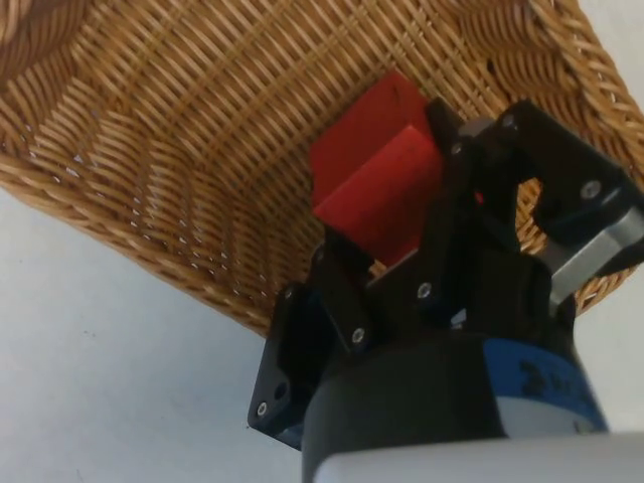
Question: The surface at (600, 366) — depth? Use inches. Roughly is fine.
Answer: 19 in.

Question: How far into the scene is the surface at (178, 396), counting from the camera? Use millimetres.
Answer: 404 mm.

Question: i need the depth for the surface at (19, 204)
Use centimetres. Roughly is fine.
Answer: 29 cm.

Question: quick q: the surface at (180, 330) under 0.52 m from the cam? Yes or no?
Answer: Yes.

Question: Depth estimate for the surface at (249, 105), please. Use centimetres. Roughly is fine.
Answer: 27 cm.

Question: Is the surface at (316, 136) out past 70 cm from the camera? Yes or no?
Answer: No.

